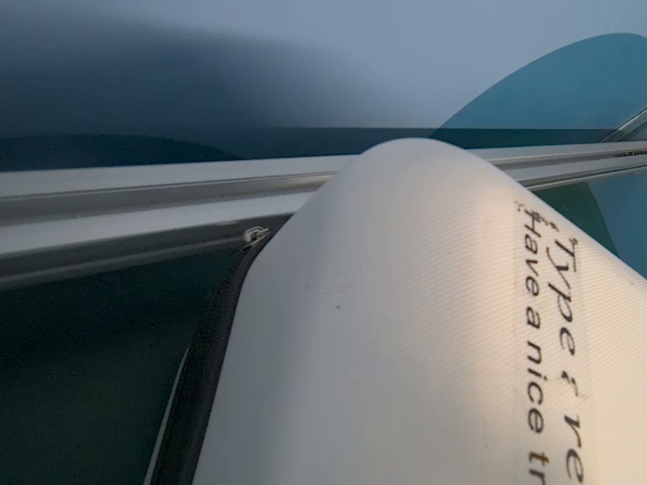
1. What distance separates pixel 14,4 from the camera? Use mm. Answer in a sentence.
Pixel 14,4 is at a depth of 177 millimeters.
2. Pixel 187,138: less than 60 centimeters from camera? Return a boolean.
true
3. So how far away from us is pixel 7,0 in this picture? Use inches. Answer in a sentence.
The range from the camera to pixel 7,0 is 6.9 inches.
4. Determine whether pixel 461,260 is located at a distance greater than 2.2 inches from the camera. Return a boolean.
true
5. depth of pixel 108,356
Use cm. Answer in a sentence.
Measured from the camera, pixel 108,356 is 26.1 centimeters away.
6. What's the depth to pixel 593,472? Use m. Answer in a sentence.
Pixel 593,472 is at a depth of 0.095 meters.
